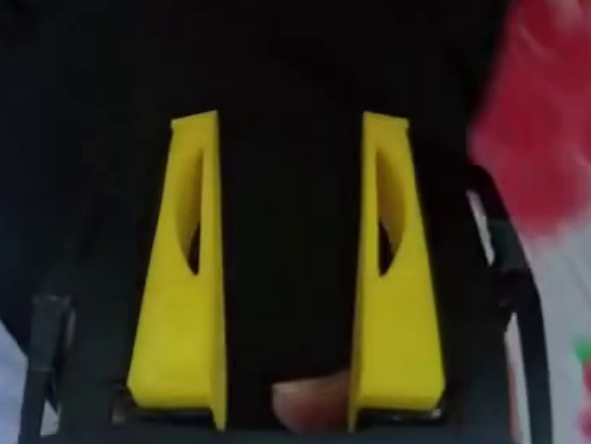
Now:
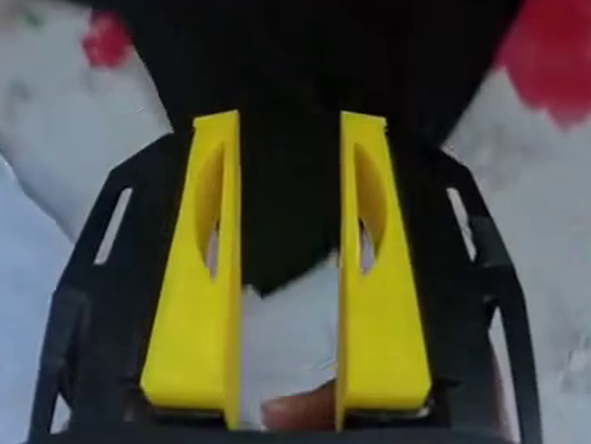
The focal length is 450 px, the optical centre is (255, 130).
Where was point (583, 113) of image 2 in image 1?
[556, 221]
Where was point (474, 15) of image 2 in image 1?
[431, 114]
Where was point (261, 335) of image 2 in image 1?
out of view
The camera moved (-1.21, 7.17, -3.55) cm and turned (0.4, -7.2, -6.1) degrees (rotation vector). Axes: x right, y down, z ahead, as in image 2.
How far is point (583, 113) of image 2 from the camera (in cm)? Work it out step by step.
In image 1: (556, 221)
Lens distortion: too large to triangulate
Depth by eye ≈ 20.5 cm
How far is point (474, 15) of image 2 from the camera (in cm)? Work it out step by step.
In image 1: (431, 114)
Lens distortion: too large to triangulate
Depth by eye ≈ 24.1 cm
